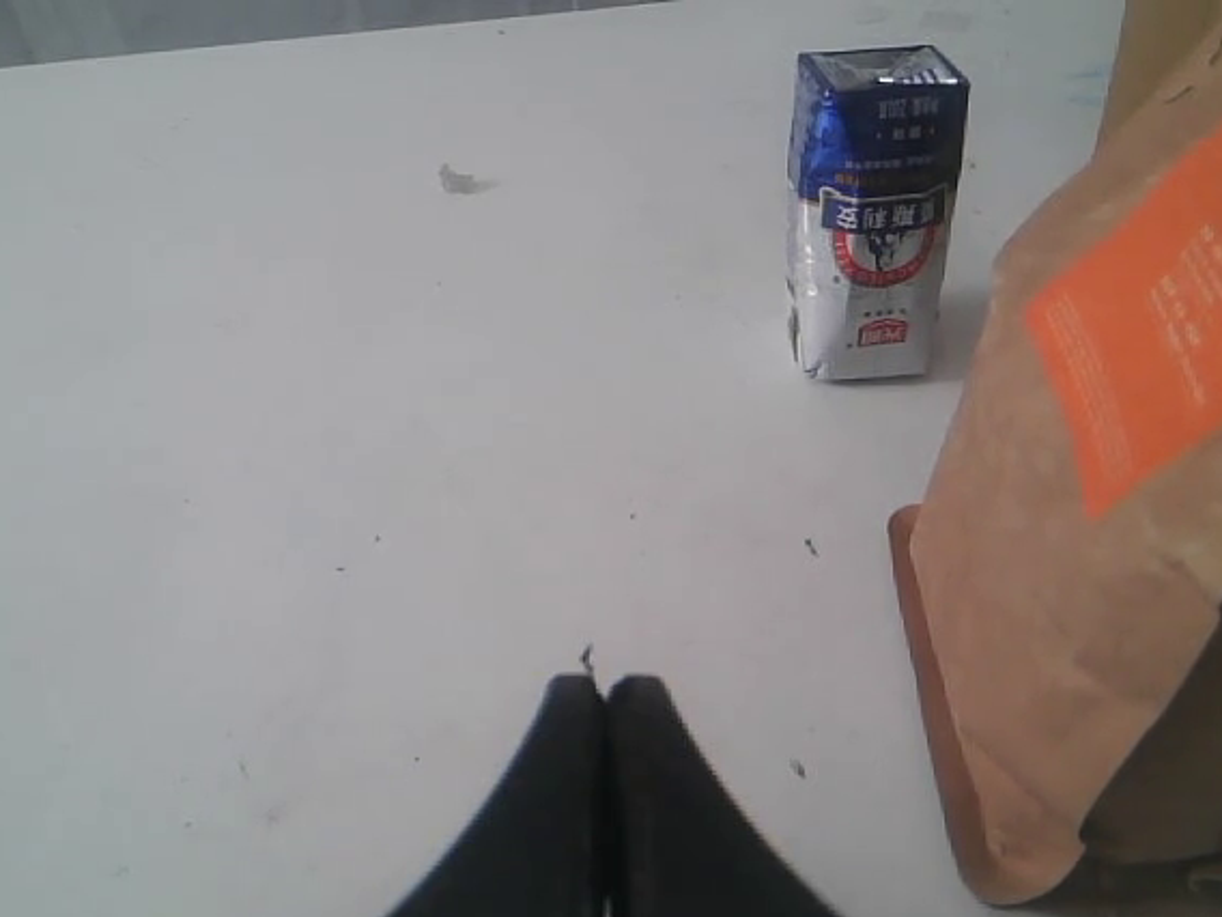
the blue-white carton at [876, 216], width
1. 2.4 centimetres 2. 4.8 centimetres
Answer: 2
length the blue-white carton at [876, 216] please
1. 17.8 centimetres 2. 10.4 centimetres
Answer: 2
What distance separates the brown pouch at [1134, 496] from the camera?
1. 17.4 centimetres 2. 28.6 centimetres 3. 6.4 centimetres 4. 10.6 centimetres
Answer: 1
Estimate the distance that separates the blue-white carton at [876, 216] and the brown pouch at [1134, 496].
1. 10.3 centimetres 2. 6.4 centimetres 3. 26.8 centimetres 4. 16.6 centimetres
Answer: 4
